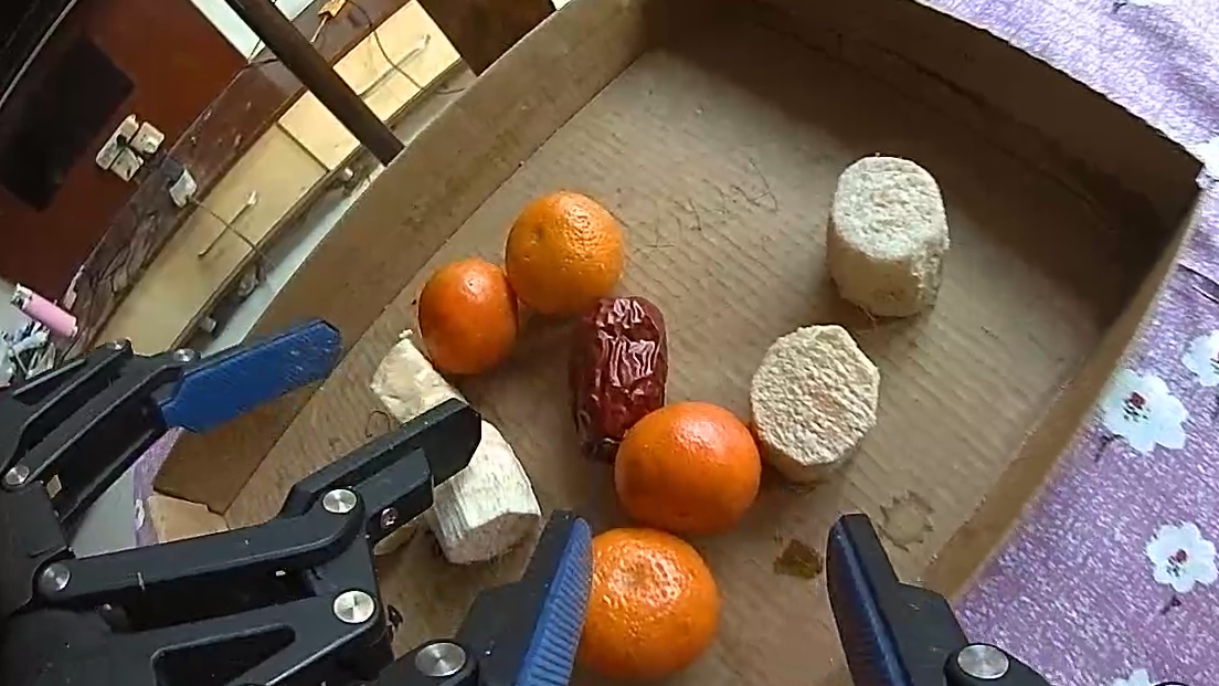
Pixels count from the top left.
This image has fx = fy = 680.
Relative to the wrinkled red date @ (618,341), the beige round slice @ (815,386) is on the right in the image.
the beige round slice is the destination; in depth from the camera, the shallow cardboard tray @ (705,92) goes closer
The way the shallow cardboard tray @ (705,92) must go, vertically in the frame, to land at the wrinkled red date is down.
In image terms, the vertical direction the shallow cardboard tray @ (705,92) must move to reach the beige round slice is down.
